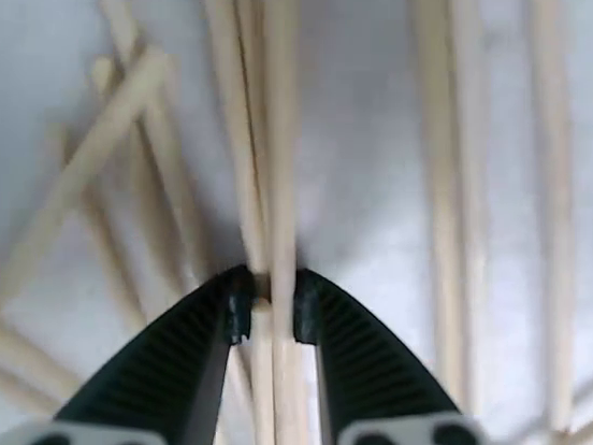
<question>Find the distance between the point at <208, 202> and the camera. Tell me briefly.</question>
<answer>Approximately 12.1 centimetres.</answer>
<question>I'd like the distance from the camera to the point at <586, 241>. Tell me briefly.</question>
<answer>13.0 centimetres from the camera.</answer>
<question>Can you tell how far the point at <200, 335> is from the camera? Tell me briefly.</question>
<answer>About 10.6 centimetres from the camera.</answer>
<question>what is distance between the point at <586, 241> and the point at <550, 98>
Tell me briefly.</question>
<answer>Estimated: 4.2 centimetres.</answer>
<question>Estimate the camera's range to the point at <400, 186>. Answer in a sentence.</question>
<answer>I'd estimate 12.4 centimetres.</answer>
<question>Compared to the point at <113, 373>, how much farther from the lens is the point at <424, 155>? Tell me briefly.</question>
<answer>About 2.7 centimetres.</answer>
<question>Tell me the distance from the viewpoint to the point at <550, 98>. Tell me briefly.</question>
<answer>11.1 centimetres.</answer>
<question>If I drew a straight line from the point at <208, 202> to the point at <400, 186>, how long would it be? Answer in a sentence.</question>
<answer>They're about 4.8 centimetres apart.</answer>
